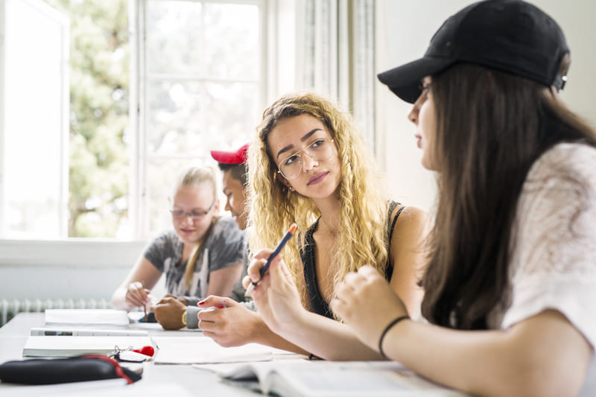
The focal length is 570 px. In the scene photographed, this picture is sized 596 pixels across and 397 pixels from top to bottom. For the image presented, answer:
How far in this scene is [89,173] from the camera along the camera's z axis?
7773 mm

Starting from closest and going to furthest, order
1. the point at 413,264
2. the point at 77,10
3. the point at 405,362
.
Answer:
1. the point at 405,362
2. the point at 413,264
3. the point at 77,10

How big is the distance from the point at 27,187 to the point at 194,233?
1380 mm

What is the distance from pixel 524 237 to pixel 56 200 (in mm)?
3188

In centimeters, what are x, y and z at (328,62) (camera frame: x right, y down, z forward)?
(16, -74, 311)

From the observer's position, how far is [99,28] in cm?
806

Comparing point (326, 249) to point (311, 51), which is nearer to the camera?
point (326, 249)

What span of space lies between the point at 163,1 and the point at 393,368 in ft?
10.0

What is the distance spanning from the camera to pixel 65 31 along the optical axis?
353cm

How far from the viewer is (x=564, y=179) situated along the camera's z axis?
0.70m

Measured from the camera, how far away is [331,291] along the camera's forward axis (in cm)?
156

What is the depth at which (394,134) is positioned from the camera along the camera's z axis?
104 inches

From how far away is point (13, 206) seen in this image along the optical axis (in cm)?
320

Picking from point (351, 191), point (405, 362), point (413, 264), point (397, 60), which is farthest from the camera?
point (397, 60)

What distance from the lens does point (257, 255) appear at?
3.59 ft

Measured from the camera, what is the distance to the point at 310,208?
180 cm

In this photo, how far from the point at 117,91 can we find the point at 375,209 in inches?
287

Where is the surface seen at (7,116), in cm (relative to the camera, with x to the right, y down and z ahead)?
(-162, -46, 320)

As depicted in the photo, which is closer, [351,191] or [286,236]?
[286,236]

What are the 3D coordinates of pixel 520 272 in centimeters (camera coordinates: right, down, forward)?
(27, 9, 70)

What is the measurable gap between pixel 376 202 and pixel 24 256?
87.5 inches

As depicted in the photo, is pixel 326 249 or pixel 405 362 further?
pixel 326 249

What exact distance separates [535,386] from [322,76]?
260 centimetres
